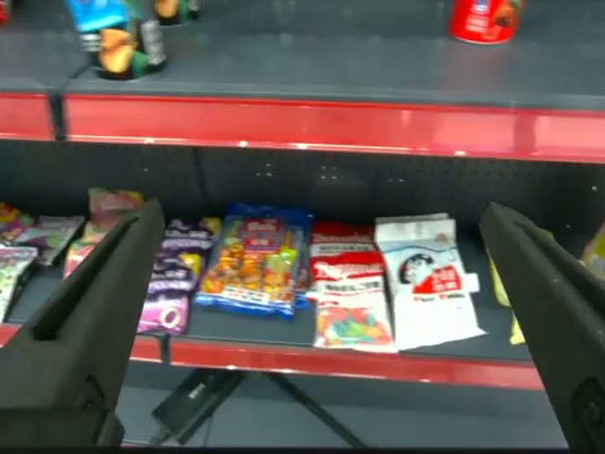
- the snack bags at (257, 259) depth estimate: 0.707 m
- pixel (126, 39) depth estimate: 0.341 m
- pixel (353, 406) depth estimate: 0.948 m
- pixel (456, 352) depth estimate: 0.628 m
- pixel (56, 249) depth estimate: 0.747 m
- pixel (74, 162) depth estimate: 0.784 m
